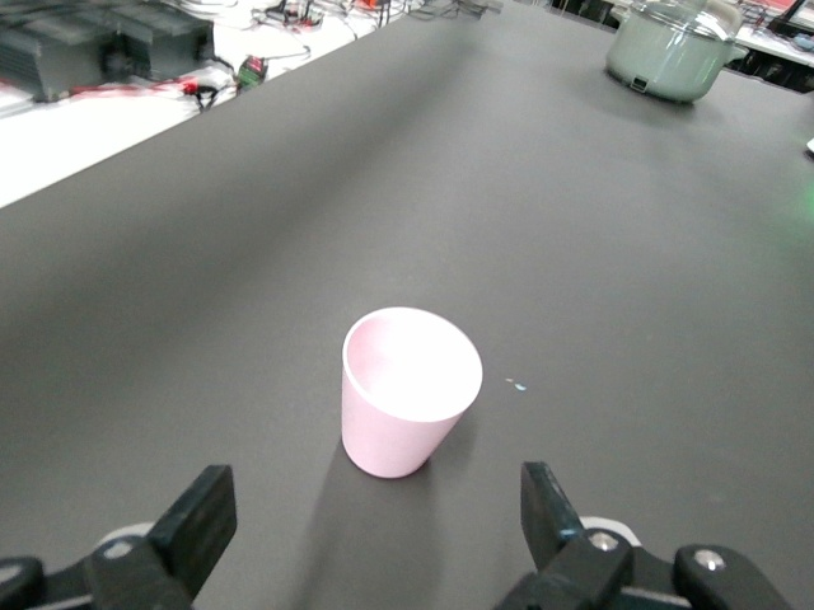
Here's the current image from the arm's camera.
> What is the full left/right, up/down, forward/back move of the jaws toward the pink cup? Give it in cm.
1 cm right, 1 cm up, 14 cm forward
